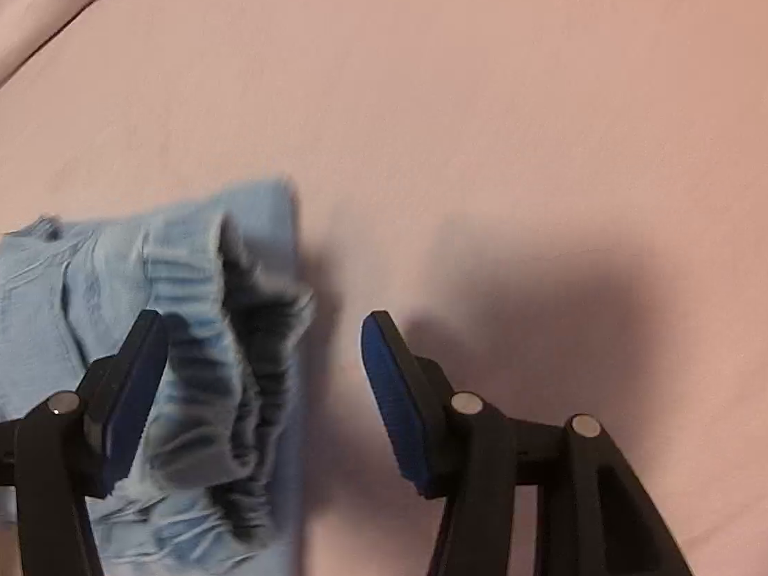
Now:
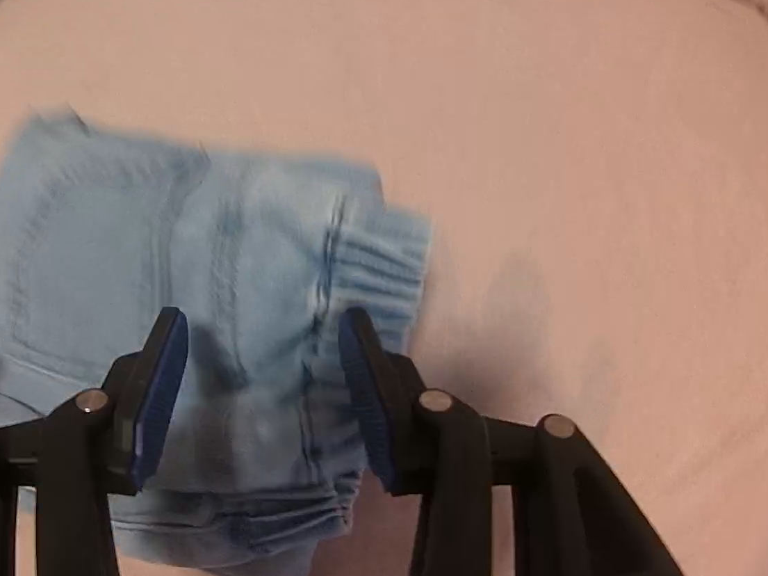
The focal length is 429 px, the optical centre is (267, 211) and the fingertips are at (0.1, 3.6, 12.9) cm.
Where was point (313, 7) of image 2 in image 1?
[214, 22]
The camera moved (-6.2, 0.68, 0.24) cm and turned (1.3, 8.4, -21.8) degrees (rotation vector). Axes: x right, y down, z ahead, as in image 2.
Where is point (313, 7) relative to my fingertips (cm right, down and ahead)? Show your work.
Same point in image 1: (214, 22)
Lens distortion: significant, but it mostly cancels in the depth
Corrected for the turn = (214, 22) rotated by (-1.3, -8.4, 21.8) degrees = (225, 12)
Parallax in x = 225 − 313 = -88 px
Pixels from centre = 225 − 267 = -42 px
Depth = (focal length × move right − pixels from centre × move ahead) ÷ parallax = (429 × (-6.2) − (-42) × 0.24) ÷ (-88) = (-2659.8 − (-10.08)) ÷ (-88) = -2649.72 ÷ (-88) = 30.1 cm
Right of the camera ≈ 3.5 cm
Down from the camera ≈ -15.7 cm
Offset = (right, down, depth) − fingertips = (3.5, -15.7, 30.1) − (0.1, 3.6, 12.9) = (3.4, -19.3, 17.2) cm
Between the fingers? no
